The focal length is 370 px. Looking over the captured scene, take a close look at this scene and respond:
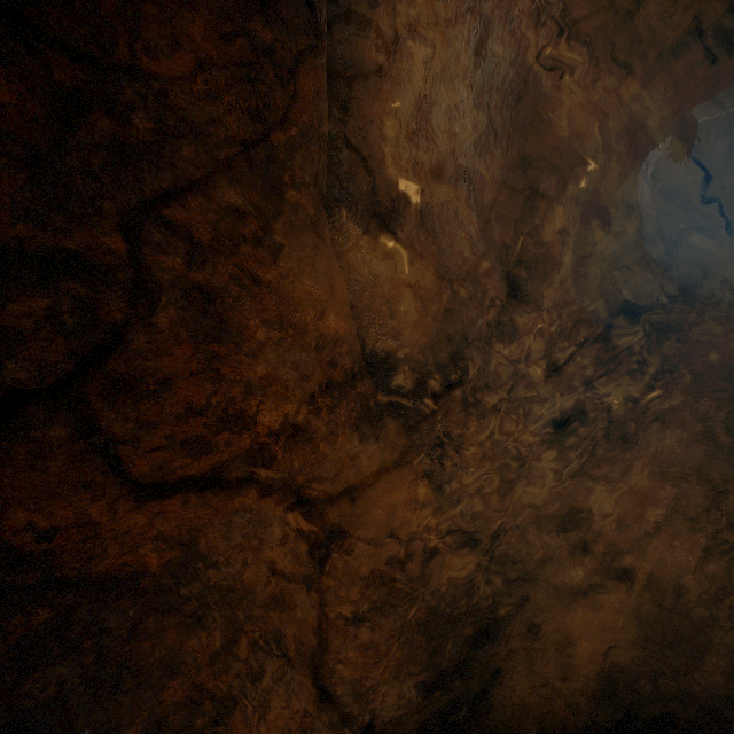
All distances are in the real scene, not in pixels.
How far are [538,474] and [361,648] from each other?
7.46 ft

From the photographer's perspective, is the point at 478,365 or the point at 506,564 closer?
the point at 506,564

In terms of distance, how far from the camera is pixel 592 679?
198 centimetres

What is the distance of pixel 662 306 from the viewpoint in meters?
9.16

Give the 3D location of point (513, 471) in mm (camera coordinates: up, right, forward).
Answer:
(-967, 1347, 3381)

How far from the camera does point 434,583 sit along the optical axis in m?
2.39

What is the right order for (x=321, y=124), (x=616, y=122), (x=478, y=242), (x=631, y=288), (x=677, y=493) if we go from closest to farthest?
(x=321, y=124) → (x=677, y=493) → (x=478, y=242) → (x=616, y=122) → (x=631, y=288)

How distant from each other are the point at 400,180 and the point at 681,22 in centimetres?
440

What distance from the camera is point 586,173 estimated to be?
5980 mm

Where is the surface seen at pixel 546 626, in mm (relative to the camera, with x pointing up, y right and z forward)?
(-1649, 1140, 2330)

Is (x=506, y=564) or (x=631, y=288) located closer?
(x=506, y=564)

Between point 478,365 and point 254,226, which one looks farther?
point 478,365

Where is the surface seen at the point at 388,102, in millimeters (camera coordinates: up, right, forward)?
(2012, 161, 2793)

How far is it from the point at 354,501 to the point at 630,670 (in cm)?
176

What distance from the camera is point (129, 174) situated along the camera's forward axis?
155 cm

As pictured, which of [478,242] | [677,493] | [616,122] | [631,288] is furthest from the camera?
[631,288]

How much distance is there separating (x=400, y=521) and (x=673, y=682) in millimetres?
1630

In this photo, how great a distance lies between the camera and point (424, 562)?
8.03ft

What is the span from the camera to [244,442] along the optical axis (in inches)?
72.4

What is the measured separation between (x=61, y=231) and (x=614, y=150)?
8276 millimetres

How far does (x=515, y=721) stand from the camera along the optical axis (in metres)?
1.85

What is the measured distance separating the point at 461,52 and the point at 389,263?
1828mm

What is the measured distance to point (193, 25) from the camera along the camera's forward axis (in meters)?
1.63
